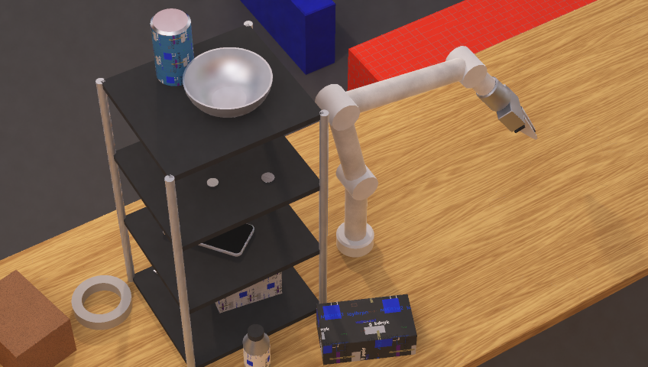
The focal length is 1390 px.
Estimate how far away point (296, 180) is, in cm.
243.2
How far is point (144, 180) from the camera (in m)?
2.431
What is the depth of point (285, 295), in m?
2.703
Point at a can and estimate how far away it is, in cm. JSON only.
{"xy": [171, 45], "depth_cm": 226.2}
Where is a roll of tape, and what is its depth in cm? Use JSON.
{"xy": [108, 317], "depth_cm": 265.0}
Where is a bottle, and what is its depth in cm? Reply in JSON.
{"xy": [256, 347], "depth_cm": 253.1}
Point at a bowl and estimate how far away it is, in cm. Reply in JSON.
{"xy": [228, 81], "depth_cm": 233.7}
